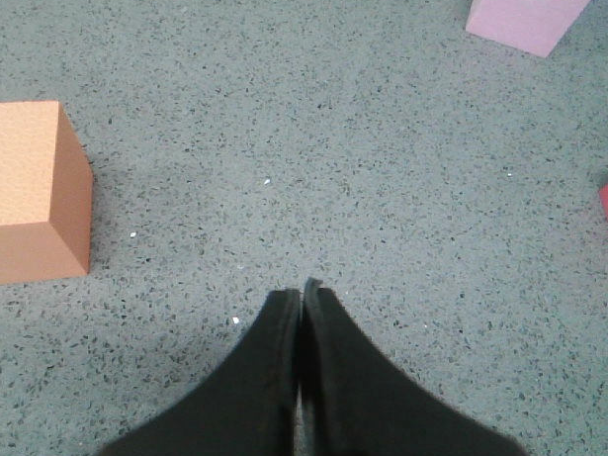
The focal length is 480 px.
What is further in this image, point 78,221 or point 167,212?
point 167,212

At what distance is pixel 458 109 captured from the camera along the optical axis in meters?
0.322

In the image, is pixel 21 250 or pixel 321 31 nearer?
pixel 21 250

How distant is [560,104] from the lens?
336 mm

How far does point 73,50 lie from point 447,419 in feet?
1.048

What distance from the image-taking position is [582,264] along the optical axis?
281 mm

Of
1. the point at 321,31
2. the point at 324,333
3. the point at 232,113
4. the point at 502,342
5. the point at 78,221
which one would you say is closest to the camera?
the point at 324,333

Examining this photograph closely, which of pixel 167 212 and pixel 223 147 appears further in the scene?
pixel 223 147

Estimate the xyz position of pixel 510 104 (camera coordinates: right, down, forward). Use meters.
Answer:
(0.141, -0.084, 0.331)

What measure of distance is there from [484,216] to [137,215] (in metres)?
0.197

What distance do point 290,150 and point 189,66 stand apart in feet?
0.292

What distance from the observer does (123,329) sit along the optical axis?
0.233m

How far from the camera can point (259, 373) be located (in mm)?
79

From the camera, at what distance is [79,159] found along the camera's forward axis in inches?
9.43

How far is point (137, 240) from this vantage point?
25.3 cm

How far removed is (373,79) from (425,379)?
7.61 inches

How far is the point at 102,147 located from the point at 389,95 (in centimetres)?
18.2

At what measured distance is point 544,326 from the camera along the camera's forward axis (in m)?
0.261

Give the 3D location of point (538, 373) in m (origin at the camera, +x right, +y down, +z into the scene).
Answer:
(0.118, 0.073, 0.249)

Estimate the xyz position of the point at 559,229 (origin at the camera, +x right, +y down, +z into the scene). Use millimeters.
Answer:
(150, 1, 289)

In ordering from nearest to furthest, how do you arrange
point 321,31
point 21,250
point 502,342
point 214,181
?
1. point 21,250
2. point 502,342
3. point 214,181
4. point 321,31

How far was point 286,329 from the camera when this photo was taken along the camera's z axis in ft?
0.319

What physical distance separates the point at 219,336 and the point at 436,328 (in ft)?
0.360
